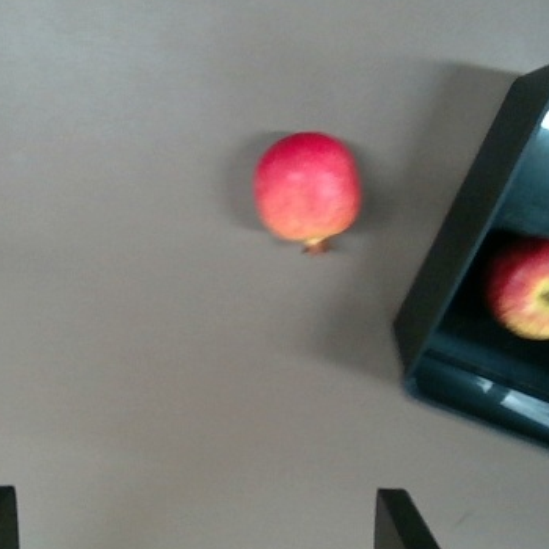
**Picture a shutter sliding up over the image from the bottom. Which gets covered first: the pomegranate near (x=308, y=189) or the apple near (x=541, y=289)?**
The apple.

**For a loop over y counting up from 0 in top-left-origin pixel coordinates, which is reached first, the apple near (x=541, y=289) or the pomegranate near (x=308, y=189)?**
The pomegranate.

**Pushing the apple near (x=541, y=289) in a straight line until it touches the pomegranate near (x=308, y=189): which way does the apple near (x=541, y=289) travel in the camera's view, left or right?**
Left.

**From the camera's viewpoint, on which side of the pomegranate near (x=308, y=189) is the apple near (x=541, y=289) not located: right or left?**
Left.

